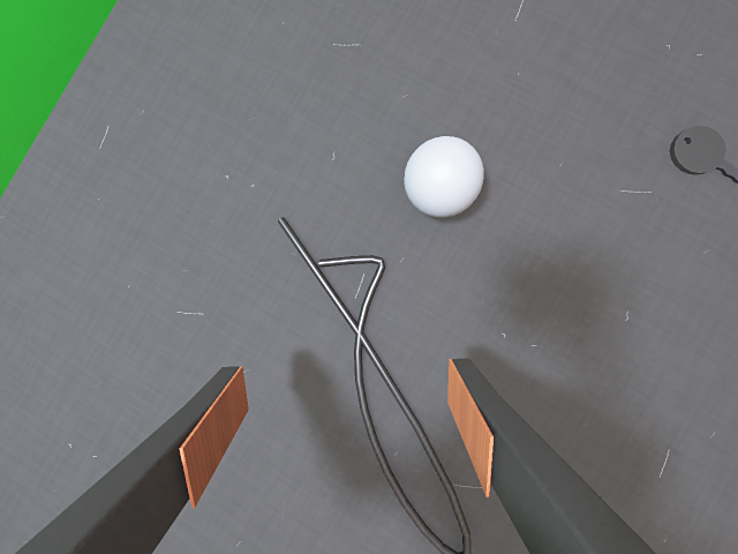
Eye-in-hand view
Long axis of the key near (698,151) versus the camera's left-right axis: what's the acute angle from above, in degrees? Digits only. 30
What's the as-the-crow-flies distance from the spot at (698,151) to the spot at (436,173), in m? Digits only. 0.151
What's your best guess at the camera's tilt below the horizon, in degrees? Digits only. 85
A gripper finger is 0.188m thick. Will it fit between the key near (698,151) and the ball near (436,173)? No
